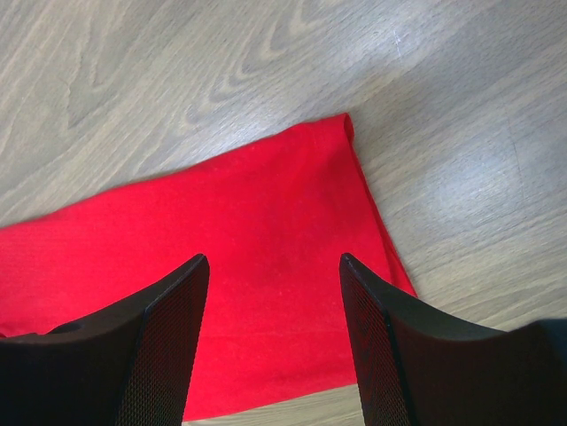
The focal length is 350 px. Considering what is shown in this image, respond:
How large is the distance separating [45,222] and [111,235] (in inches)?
2.56

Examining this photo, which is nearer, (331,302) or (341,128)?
(341,128)

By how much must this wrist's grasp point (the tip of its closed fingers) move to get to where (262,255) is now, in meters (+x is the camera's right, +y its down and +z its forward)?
(-0.010, 0.009, 0.098)

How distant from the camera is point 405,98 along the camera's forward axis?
7.59 inches

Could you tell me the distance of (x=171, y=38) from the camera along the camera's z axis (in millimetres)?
215

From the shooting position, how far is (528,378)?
37mm

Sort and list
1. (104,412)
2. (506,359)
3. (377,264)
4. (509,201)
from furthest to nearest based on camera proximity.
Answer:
1. (377,264)
2. (509,201)
3. (104,412)
4. (506,359)

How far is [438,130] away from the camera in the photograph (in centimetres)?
19.4

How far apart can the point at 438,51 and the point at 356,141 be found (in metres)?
0.063

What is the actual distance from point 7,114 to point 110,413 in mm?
293

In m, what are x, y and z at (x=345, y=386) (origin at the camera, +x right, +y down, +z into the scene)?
(0.047, 0.135, 0.272)

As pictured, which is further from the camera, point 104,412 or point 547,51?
point 547,51

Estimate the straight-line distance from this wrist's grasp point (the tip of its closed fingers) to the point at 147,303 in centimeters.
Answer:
6.4

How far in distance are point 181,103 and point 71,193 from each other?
0.424ft

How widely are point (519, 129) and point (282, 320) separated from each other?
0.195 metres

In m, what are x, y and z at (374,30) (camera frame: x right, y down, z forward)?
(0.047, -0.099, 0.185)

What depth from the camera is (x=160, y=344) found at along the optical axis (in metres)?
0.093

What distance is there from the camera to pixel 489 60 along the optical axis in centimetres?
17.7

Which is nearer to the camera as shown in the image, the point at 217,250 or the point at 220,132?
the point at 220,132

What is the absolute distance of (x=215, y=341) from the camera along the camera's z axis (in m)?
0.285

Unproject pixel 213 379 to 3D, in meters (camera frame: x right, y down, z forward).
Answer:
(-0.064, 0.144, 0.303)

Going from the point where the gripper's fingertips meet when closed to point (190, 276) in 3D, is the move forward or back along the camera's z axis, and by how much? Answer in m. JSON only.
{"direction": "back", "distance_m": 0.030}

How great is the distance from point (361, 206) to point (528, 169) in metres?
0.093

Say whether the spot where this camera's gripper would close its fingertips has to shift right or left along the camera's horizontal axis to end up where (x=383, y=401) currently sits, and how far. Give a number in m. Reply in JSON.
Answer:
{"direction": "right", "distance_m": 0.029}

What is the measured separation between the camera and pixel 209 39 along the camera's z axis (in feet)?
0.685

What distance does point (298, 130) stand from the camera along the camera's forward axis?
21.2 cm

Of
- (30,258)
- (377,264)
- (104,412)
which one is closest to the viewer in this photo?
(104,412)
